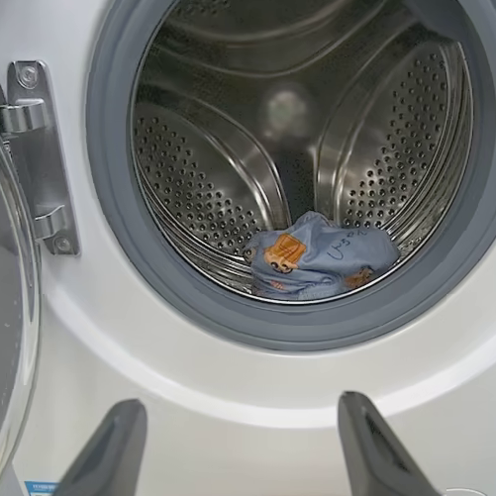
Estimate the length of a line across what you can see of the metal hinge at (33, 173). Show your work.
True span ≈ 13.7 cm
Endpoints: (12, 62), (49, 251)
Apparent span = √((49 - 12)² + (251 - 62)²) = 193 px
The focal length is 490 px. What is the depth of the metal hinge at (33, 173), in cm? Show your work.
Depth = focal length · true span / apparent span = 490 · 13.7 / 193 = 34.8 cm
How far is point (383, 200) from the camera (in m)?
0.73
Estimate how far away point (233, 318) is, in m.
0.44
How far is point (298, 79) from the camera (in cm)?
62.4
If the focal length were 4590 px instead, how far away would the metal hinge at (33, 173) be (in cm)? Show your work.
Depth = focal length · true span / apparent span = 4590 · 13.7 / 193 = 325.8 cm
